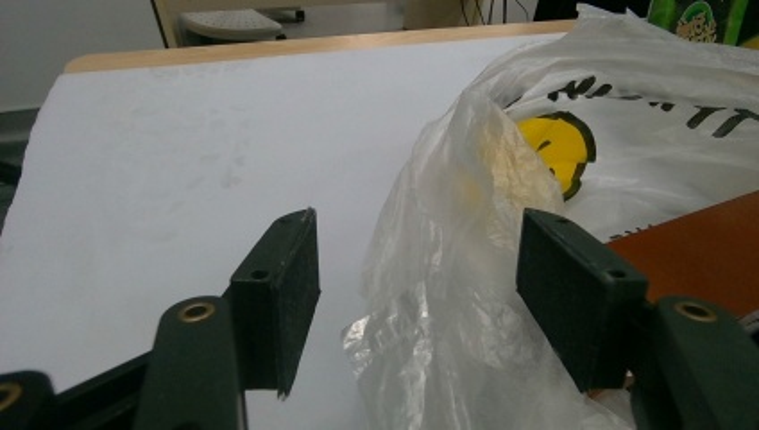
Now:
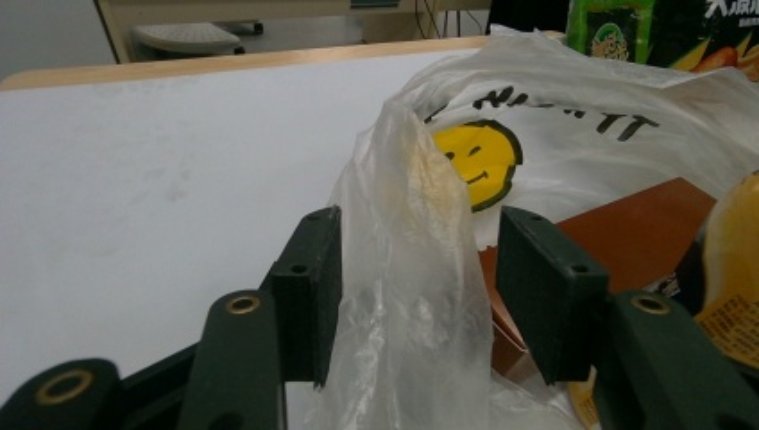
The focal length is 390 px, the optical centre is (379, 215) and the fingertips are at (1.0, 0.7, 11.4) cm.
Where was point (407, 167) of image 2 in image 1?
[492, 163]
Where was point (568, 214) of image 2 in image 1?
[646, 217]
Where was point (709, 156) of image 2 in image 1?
out of view
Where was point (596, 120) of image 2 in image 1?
[687, 114]
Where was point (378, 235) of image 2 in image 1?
[449, 237]
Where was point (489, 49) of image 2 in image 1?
[576, 33]
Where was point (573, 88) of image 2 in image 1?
[666, 78]
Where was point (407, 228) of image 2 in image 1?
[491, 230]
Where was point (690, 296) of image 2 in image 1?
out of view
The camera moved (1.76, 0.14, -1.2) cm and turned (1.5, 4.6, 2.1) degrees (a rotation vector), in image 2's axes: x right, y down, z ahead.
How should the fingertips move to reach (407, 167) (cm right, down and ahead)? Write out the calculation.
In image 1: (492, 163)
Lens distortion: small
Without the rotation = (492, 163) rotated by (-1.5, -4.6, -2.1) degrees = (457, 171)
Disparity in x = 457 - 407 = 50 px
Pixels from centre = 457 - 379 = 78 px
Depth = (focal length * move right - pixels from centre * move ahead) / disparity = (390 * 1.76 - 78 * (-1.2)) / 50 = (686.4 - (-93.6)) / 50 = 780 / 50 = 15.6 cm
Right of the camera = (x - centre x) * depth / focal length = (407 - 379) * 15.6 / 390 = 1.1 cm
Down from the camera = (y - centre y) * depth / focal length = (167 - 215) * 15.6 / 390 = -1.9 cm
Offset = (right, down, depth) - fingertips = (1.1, -1.9, 15.6) - (1.0, 0.7, 11.4) = (0.1, -2.6, 4.2) cm
Between the fingers? no
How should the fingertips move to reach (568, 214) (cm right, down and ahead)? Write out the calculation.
In image 1: (646, 217)
Lens distortion: small
Without the rotation = (646, 217) rotated by (-1.5, -4.6, -2.1) degrees = (602, 218)
Disparity in x = 602 - 568 = 34 px
Pixels from centre = 602 - 379 = 223 px
Depth = (focal length * move right - pixels from centre * move ahead) / disparity = (390 * 1.76 - 223 * (-1.2)) / 34 = (686.4 - (-267.6)) / 34 = 954 / 34 = 28.1 cm
Right of the camera = (x - centre x) * depth / focal length = (568 - 379) * 28.1 / 390 = 13.6 cm
Down from the camera = (y - centre y) * depth / focal length = (214 - 215) * 28.1 / 390 = -0.1 cm
Offset = (right, down, depth) - fingertips = (13.6, -0.1, 28.1) - (1.0, 0.7, 11.4) = (12.6, -0.8, 16.7) cm
Between the fingers? no
